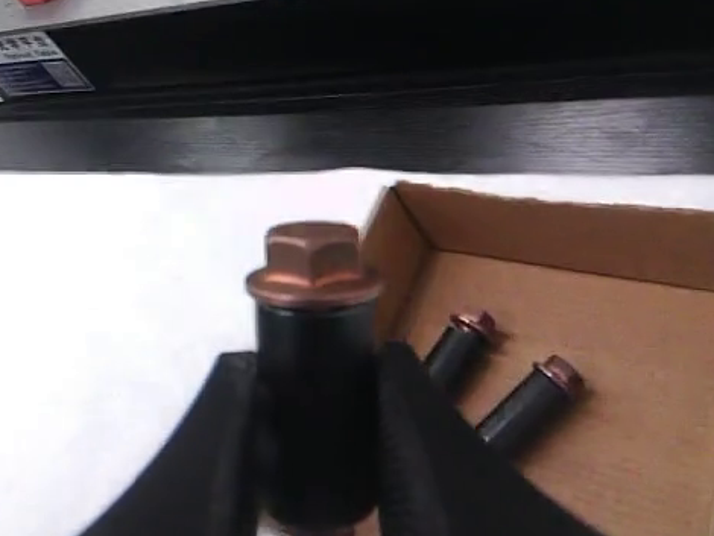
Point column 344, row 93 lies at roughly 44.5cm from the camera.
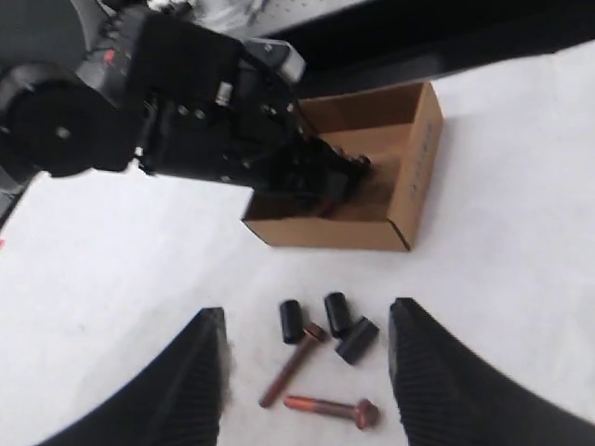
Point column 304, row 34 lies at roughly 57.0cm from the camera.
